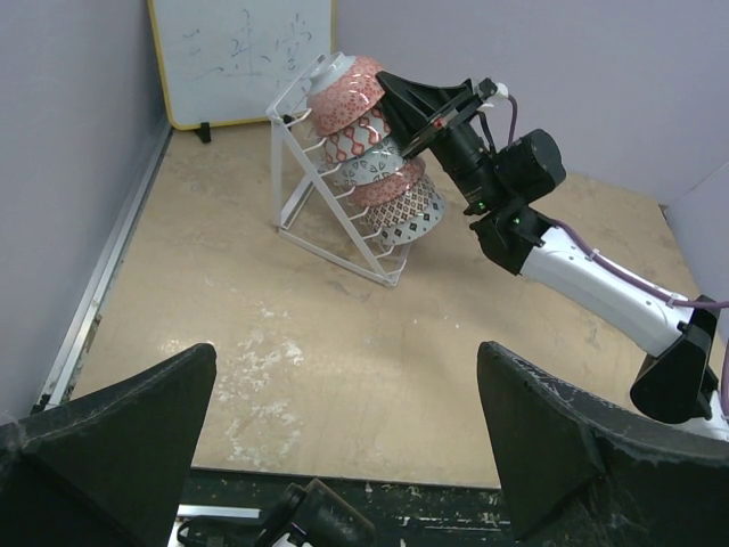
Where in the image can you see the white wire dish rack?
[281,171]

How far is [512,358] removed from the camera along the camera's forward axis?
0.121 m

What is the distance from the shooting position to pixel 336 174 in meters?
0.584

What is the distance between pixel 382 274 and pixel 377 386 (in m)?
0.165

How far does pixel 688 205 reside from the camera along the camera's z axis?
1.098m

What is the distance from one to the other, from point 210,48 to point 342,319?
450 mm

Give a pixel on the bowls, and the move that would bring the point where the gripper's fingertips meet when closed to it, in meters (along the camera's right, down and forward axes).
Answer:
[376,160], offset (0.016, -0.169, 0.398)

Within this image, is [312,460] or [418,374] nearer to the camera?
[312,460]

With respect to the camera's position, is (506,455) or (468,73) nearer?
(506,455)

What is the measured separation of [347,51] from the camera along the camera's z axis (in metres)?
0.821

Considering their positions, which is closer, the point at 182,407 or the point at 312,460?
the point at 182,407

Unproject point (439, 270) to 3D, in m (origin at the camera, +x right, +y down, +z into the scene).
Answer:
(0.115, -0.011, 0.739)

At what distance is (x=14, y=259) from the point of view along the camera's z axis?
40.3 centimetres

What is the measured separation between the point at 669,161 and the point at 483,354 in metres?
1.152

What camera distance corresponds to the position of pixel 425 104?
1.690 feet

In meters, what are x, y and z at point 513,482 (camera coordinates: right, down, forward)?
(0.036, 0.052, 0.111)

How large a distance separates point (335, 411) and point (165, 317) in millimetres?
242

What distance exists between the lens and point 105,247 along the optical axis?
59.0 centimetres

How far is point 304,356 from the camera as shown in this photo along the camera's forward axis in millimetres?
582

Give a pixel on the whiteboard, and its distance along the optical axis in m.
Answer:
(242, 56), 0.690 m
